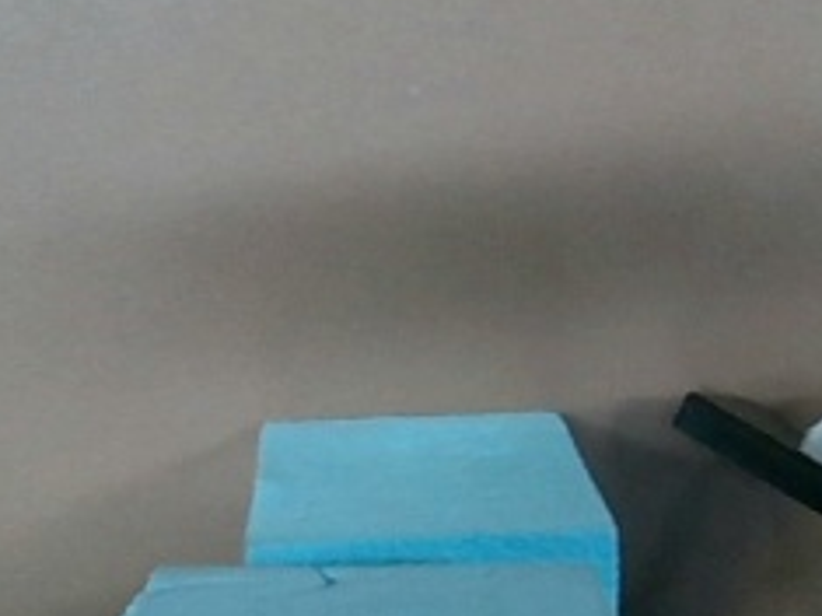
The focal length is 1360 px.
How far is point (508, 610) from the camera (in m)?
0.17
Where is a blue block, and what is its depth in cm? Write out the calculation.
Location: (400, 488)
Edge pixels: (261, 472), (605, 511)
Size in the image = √((605 − 261)² + (511 − 472)²) = 346 px
Actual size ≈ 6.0 cm
Distance from the camera = focal length × actual size ÷ size in the image = 1360 × 6.0 ÷ 346 = 23.6 cm
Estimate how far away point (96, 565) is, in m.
0.27
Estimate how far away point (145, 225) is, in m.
0.25
